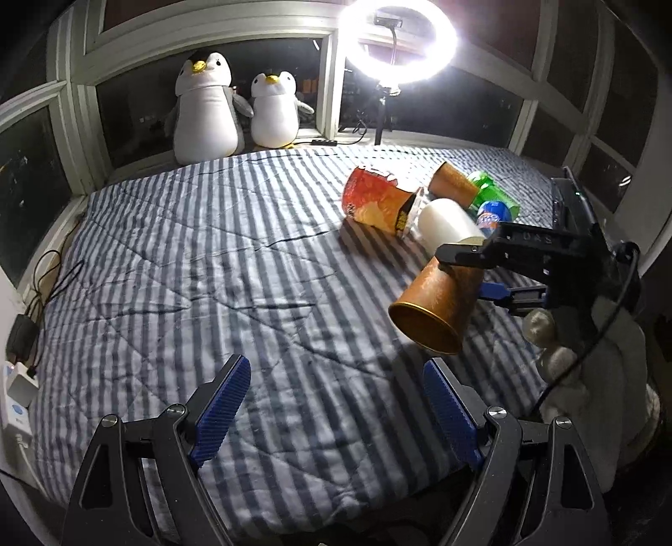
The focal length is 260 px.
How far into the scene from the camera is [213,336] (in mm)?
235

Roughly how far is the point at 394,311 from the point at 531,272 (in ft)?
0.400

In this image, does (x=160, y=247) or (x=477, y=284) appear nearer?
(x=477, y=284)

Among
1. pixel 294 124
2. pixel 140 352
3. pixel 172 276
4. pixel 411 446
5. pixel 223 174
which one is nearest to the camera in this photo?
pixel 411 446

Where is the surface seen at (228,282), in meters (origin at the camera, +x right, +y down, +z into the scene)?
(-0.127, -0.005, 0.282)

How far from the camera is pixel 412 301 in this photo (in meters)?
0.192

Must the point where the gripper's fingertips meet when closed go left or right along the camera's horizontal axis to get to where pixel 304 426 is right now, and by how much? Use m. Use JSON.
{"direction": "left", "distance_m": 0.027}

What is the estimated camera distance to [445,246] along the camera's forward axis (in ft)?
0.698

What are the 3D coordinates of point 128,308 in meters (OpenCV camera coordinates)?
(-0.254, 0.026, 0.238)

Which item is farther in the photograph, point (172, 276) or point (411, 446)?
point (172, 276)

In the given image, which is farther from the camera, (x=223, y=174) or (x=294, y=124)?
(x=294, y=124)

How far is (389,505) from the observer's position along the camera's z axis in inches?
5.97

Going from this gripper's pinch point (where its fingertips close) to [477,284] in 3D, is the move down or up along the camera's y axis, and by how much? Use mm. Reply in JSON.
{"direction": "up", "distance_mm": 37}

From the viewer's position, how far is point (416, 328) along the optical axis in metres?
0.224

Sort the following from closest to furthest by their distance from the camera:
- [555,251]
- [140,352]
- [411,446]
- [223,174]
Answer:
[555,251] < [411,446] < [140,352] < [223,174]

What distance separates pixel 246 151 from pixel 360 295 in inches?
20.65

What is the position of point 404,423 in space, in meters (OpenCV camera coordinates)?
(0.058, 0.120, 0.198)

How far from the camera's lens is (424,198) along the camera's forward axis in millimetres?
455

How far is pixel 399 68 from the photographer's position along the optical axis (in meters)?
0.460

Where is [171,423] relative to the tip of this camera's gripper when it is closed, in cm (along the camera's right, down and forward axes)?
(-5.5, 1.1, -6.7)

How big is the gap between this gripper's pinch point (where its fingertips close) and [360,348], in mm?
117

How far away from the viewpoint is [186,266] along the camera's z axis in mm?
291

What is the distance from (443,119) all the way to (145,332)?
3.408ft

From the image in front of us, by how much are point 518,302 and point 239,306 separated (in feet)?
0.961

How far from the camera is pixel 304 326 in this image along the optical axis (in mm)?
255

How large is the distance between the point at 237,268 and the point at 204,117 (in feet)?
1.349

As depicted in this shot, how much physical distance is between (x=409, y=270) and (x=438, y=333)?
122 mm
